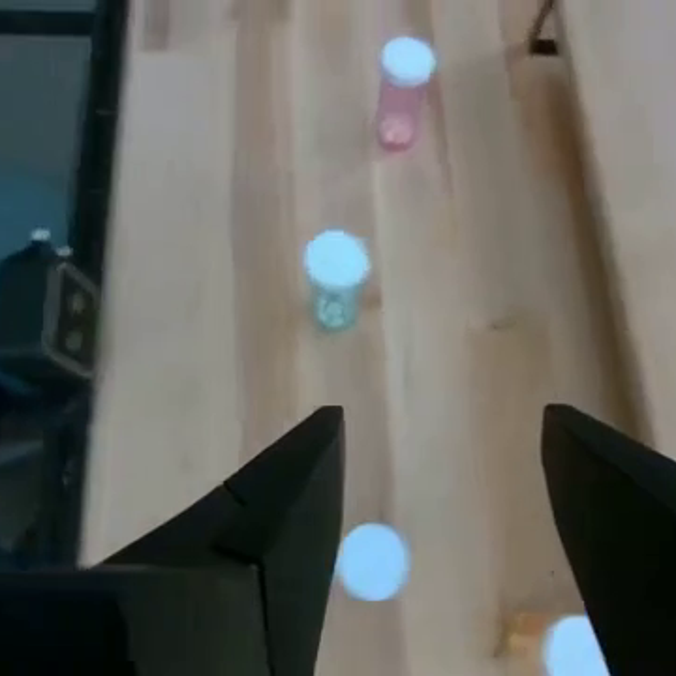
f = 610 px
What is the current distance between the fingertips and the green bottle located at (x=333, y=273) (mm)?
159 millimetres
